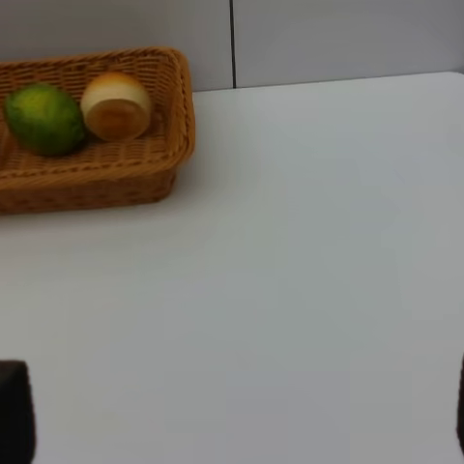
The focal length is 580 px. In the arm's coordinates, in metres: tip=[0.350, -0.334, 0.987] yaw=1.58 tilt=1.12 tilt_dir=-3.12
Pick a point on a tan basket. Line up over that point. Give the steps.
Tan basket: at (62, 183)
Spot straight below the gripper: below the picture
Error right in the picture ≈ -0.143 m
Error up in the picture ≈ 0.299 m
Picture right, in the arm's axes = (cos(yaw), sin(yaw)) = (cos(1.58), sin(1.58)) = (-0.009, 1.000)
Picture up, in the arm's axes = (-sin(yaw), cos(yaw)) = (-1.000, -0.009)
Move = error right · picture right + error up · picture up = -0.143 · (-0.009, 1.000) + 0.299 · (-1.000, -0.009) = (-0.298, -0.146) m
Goal = tip + move = (0.350, -0.334) + (-0.298, -0.146) = (0.052, -0.480) m
Length of the move = √((-0.298)² + (-0.146)²) = 0.332 m
Lined up to begin with (within 0.02 m)? 0.332 ≥ 0.02, so no
